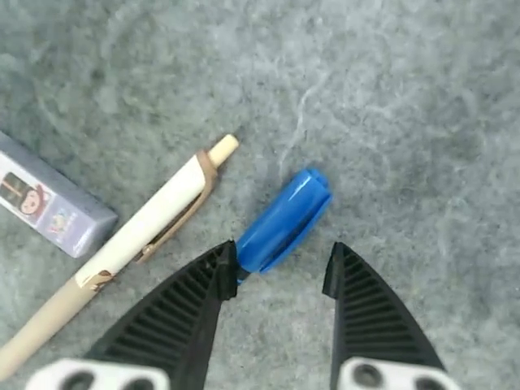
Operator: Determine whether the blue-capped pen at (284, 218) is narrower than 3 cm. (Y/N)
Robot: Y
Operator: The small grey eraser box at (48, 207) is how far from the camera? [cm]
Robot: 13.1 cm
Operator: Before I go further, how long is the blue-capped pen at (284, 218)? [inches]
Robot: 1.7 in
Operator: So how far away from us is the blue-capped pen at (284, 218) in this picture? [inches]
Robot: 4.8 in
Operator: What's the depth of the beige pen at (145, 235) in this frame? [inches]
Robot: 5.2 in
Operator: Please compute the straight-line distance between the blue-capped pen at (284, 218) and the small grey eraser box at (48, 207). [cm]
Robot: 8.4 cm
